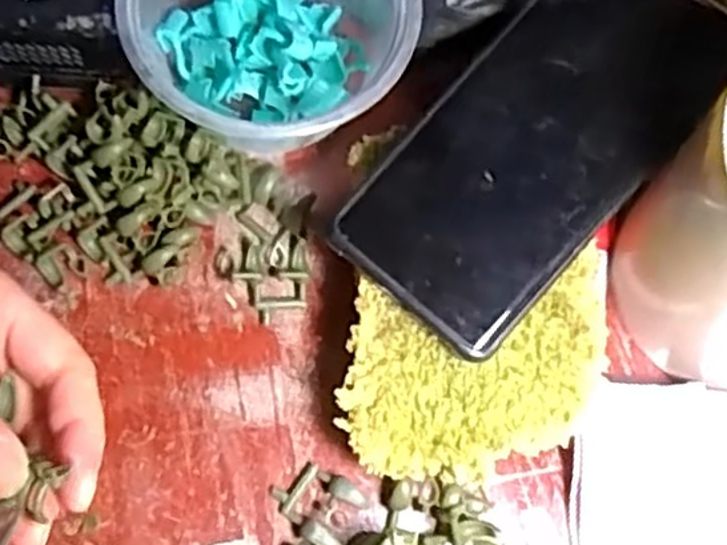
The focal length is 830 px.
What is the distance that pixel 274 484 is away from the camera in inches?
12.74

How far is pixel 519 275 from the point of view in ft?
0.995

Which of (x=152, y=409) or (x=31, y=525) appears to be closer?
(x=31, y=525)

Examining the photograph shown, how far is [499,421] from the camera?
1.018ft

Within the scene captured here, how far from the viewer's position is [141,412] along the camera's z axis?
325mm

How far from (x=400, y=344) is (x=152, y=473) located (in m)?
0.109

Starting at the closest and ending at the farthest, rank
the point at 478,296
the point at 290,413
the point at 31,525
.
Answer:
the point at 31,525, the point at 478,296, the point at 290,413

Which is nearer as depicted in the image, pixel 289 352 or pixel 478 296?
pixel 478 296

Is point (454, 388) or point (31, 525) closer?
point (31, 525)

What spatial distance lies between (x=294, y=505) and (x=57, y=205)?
0.511 ft

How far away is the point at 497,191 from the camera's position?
30.9 centimetres

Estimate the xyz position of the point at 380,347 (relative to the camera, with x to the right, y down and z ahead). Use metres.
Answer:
(0.006, 0.027, 0.308)

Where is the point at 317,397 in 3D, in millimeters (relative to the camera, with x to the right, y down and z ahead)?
(-19, 50, 337)

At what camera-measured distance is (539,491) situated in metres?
0.337

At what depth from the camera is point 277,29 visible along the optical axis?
0.335 metres

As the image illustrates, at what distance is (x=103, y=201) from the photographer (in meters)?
0.333

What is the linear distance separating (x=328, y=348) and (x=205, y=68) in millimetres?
128

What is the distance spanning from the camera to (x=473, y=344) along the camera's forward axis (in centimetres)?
29.9

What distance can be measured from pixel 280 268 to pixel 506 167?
10.2cm

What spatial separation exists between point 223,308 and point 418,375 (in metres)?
0.088

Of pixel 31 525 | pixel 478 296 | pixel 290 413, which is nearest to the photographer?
pixel 31 525

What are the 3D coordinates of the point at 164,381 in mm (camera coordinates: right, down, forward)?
(-80, 44, 330)
